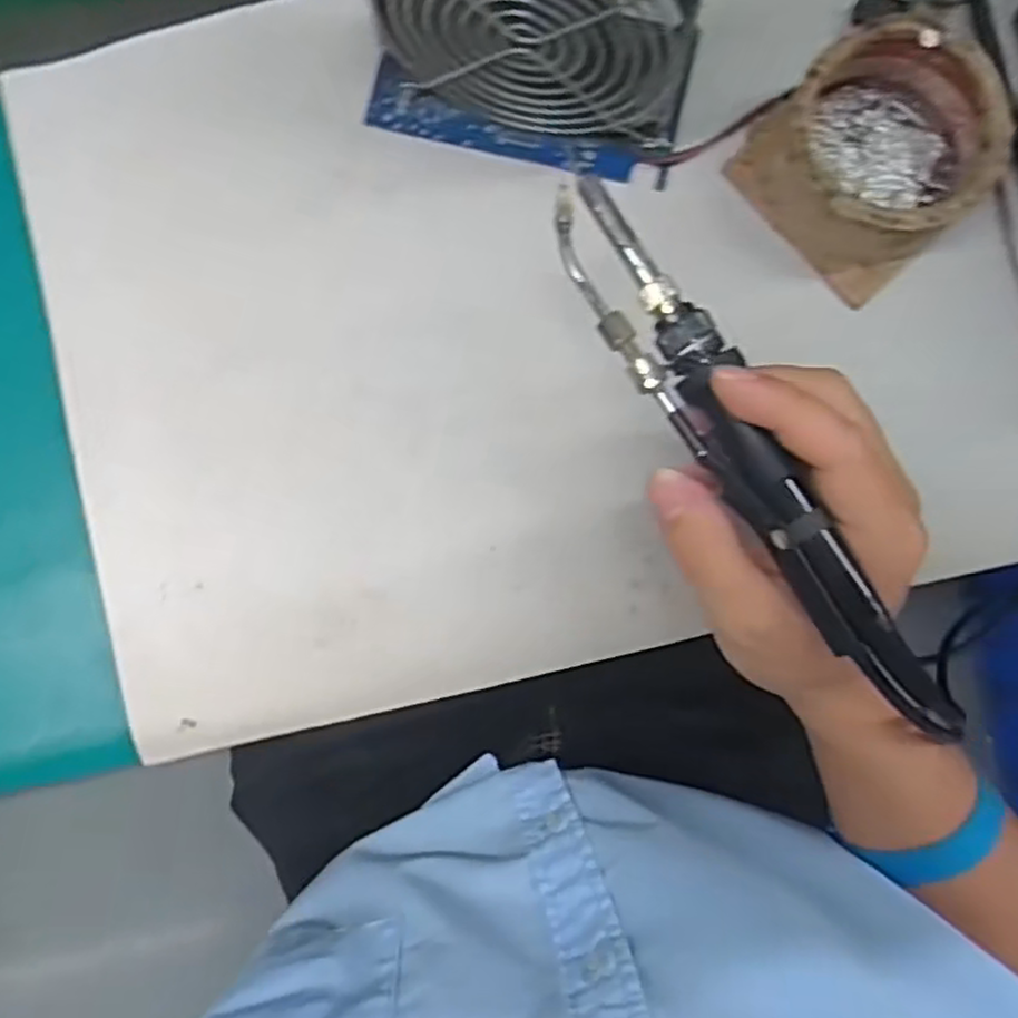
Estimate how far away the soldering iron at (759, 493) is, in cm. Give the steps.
Edge pixels: (559, 194), (959, 738)
Physical size across the view ≈ 22.2 cm
Size in pixels = √((959 - 559)² + (738 - 194)²) = 675 px
Focal length ≈ 840 px
Distance = focal length · physical size / size in pixels = 840 · 22.2 / 675 = 27.6 cm
